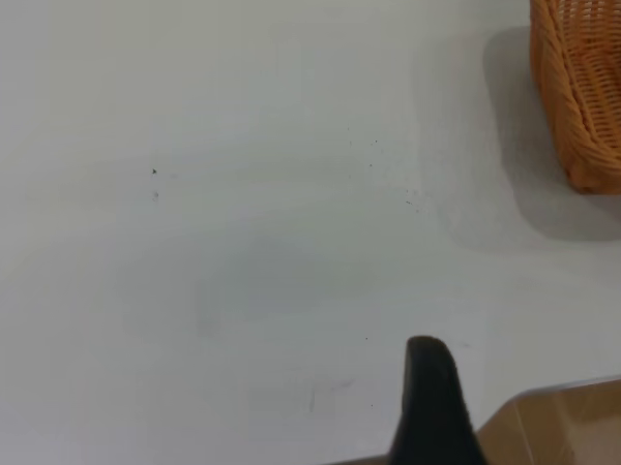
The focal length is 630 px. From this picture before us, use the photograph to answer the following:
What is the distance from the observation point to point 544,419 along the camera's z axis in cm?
39.6

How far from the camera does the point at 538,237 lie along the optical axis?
456 millimetres

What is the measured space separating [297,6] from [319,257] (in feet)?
0.818

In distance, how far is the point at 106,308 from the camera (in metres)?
0.427

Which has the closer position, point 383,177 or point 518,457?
point 518,457

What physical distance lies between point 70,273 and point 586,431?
1.152 ft

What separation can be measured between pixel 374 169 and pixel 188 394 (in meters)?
0.211

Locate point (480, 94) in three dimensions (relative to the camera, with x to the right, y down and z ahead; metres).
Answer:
(0.139, -0.113, 0.518)

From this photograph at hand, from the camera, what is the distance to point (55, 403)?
1.299 ft

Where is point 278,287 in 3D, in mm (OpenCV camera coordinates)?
(-22, 38, 435)

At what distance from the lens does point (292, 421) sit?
15.43 inches

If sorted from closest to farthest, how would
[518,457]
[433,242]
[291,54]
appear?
[518,457] < [433,242] < [291,54]

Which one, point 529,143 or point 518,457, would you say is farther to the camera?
point 529,143

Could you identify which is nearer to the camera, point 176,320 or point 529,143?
point 176,320

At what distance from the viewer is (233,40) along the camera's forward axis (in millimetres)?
545

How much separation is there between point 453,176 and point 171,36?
0.877ft

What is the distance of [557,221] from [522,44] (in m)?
0.174

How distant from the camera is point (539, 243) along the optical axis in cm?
45.4

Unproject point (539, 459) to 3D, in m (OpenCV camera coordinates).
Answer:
(0.139, 0.138, 0.385)

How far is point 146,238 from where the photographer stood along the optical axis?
453mm

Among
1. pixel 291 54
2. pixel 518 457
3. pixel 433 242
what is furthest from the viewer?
pixel 291 54

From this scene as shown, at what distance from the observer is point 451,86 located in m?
0.522

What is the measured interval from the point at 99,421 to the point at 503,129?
1.179 ft
